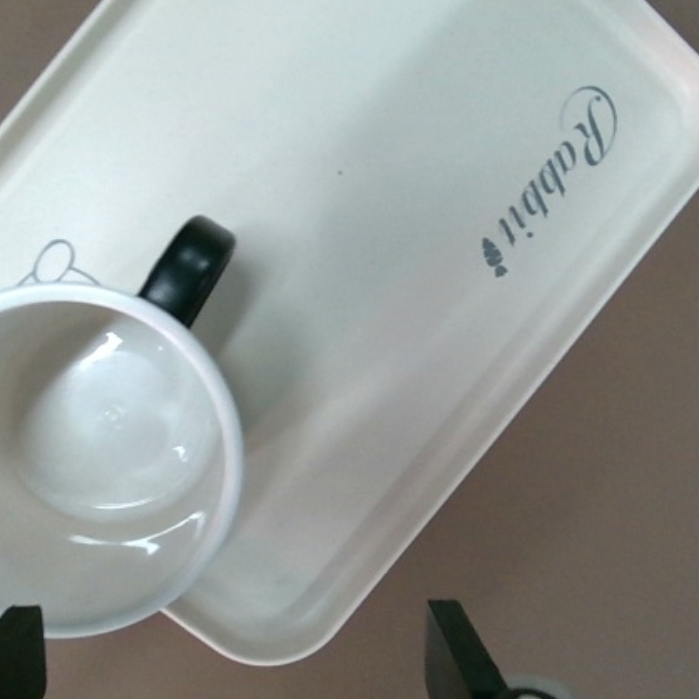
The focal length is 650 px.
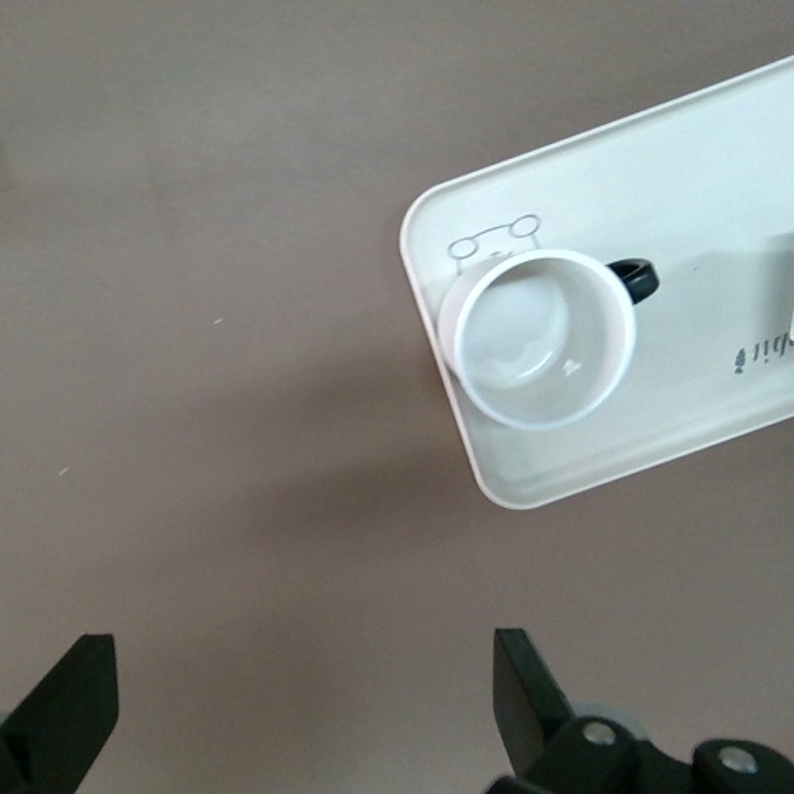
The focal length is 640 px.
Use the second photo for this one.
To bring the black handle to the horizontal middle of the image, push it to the left.
